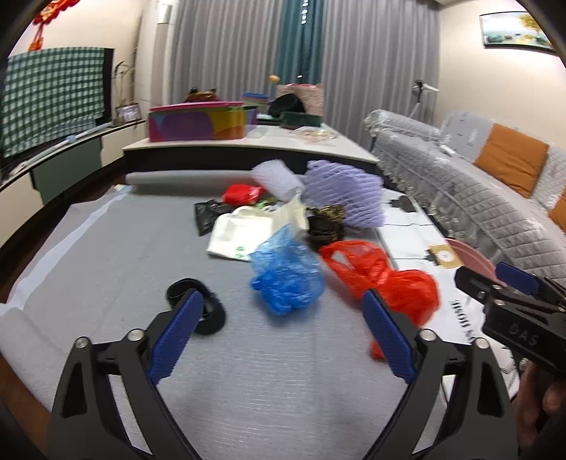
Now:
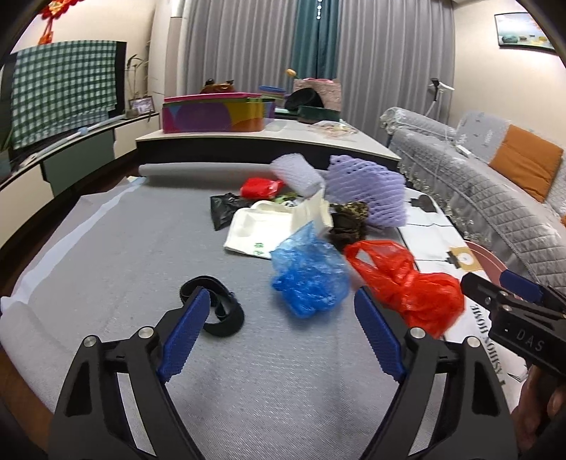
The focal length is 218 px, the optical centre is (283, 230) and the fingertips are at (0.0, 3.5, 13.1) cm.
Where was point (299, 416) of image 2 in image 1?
[280, 407]
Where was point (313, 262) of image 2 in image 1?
[289, 262]
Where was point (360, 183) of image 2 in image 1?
[337, 187]
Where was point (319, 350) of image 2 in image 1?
[297, 346]
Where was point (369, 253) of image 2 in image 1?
[344, 253]
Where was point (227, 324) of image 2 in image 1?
[210, 322]
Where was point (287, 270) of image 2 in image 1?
[264, 271]
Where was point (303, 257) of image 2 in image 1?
[279, 258]
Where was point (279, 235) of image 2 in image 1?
[259, 238]
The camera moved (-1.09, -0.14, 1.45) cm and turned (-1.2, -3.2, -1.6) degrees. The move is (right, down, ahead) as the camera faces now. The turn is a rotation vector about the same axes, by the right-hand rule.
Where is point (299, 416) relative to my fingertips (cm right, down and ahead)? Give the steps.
Match in image 1: (280, 407)
Lens distortion: too large to triangulate
Depth ≈ 11.5 cm
Right of the camera ≈ 1.2 cm
Down from the camera ≈ 13.5 cm
From the fingertips = (right, down, depth) − fingertips = (1.2, 13.5, 11.5) − (0.0, 3.5, 13.1) = (1.2, 10.0, -1.6) cm
Between the fingers? no
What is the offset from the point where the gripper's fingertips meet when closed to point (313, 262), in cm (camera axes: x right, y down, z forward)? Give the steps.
Match in image 1: (289, 262)
Lens distortion: small
Without the rotation = (289, 262) rotated by (1.2, 3.2, 1.6) degrees = (300, 258)
Shift in x = 300 − 313 = -13 px
Pixels from centre = 300 − 283 = 17 px
Depth = (focal length × move right − pixels from centre × move ahead) ÷ shift = (218 × (-1.09) − 17 × 1.45) ÷ (-13) = (-237.62 − 24.65) ÷ (-13) = -262.27 ÷ (-13) = 20.2 cm
Right of the camera = (x − centre x) × depth ÷ focal length = (313 − 283) × 20.2 ÷ 218 = 2.8 cm
Down from the camera = (y − centre y) × depth ÷ focal length = (262 − 230) × 20.2 ÷ 218 = 3.0 cm
From the fingertips = (right, down, depth) − fingertips = (2.8, 3.0, 20.2) − (0.0, 3.5, 13.1) = (2.8, -0.5, 7.1) cm
Between the fingers? no
